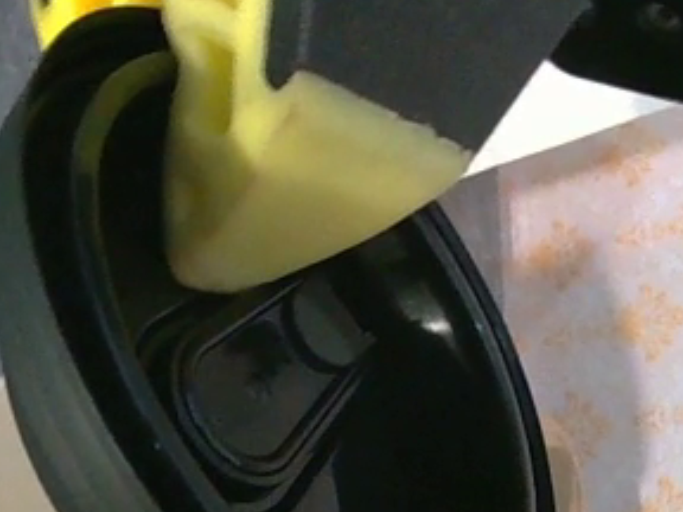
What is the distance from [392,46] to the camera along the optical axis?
0.107 m

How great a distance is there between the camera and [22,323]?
7.8 centimetres

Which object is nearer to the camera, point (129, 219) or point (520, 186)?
point (129, 219)

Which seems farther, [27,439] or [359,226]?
[359,226]

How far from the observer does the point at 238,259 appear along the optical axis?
0.122 metres

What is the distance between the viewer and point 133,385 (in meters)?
0.077

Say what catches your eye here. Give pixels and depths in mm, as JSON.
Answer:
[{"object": "black lid", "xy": [271, 444], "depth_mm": 121}]

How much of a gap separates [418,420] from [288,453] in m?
0.027

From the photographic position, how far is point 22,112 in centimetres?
9.0

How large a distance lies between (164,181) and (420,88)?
35 millimetres

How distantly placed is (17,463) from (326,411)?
4.29 inches

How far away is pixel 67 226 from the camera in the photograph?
0.084 meters

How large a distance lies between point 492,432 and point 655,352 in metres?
0.554

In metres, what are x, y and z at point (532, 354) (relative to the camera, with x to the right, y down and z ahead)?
(0.146, 0.076, 0.705)

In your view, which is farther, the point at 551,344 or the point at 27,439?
the point at 551,344

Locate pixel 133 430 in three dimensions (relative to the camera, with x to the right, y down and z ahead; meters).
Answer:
(-0.017, 0.014, 0.075)

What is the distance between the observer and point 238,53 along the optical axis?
0.105m

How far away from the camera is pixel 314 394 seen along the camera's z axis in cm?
13.0
